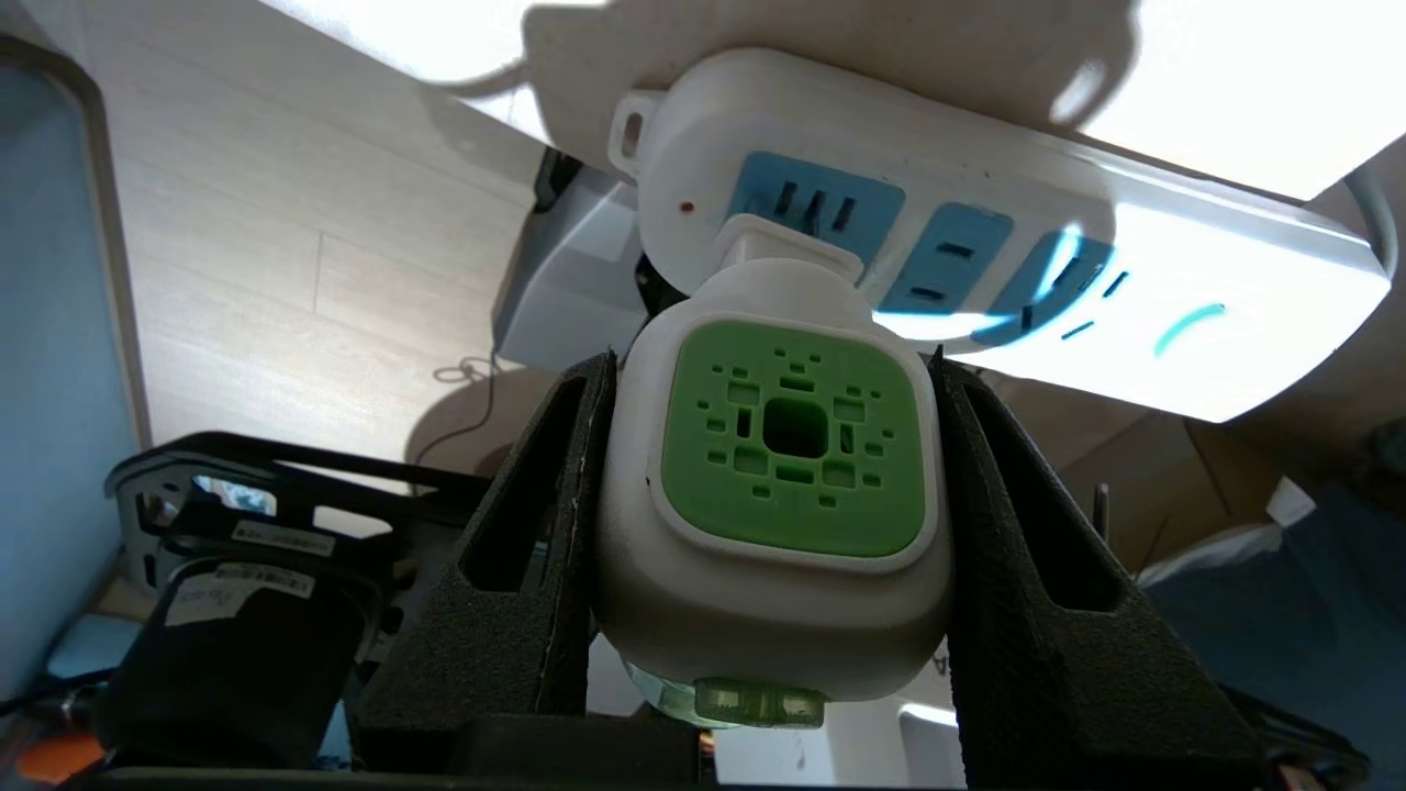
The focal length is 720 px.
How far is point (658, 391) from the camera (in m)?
0.093
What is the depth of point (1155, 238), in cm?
16.8
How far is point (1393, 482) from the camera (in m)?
1.242
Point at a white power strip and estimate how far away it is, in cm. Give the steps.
Pixel: (1095, 273)
Edges: (610, 141), (1355, 330)
Size in the image = √((1355 - 610)² + (330 - 141)²) = 769 px
Actual size ≈ 19.8 cm
Distance = focal length · actual size / size in the image = 720 · 19.8 / 769 = 18.5 cm
